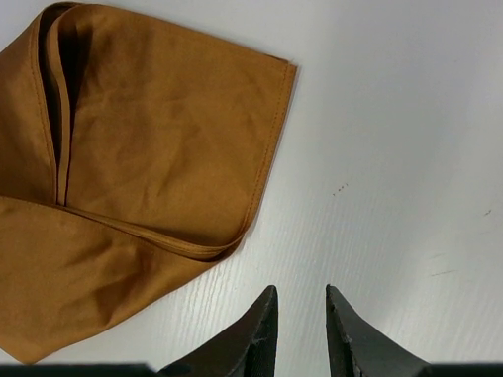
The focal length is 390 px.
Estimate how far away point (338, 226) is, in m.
0.295
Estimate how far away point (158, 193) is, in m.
0.316
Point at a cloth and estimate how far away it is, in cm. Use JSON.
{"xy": [136, 124], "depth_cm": 31.1}
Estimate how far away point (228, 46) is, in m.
0.286
